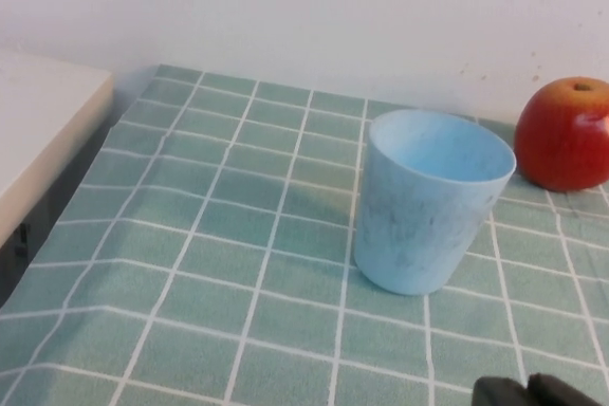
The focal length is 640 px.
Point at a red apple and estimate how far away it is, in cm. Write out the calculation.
Pixel: (564, 143)
Opposite edges: (564, 78), (564, 191)
Size in pixels = 191 − 78 = 113 px
Physical size ≈ 8.8 cm
Distance = focal length × physical size ÷ size in pixels = 640 × 8.8 ÷ 113 = 49.8 cm
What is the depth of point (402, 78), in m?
0.607
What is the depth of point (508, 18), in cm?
56.6
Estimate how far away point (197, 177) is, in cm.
47.5
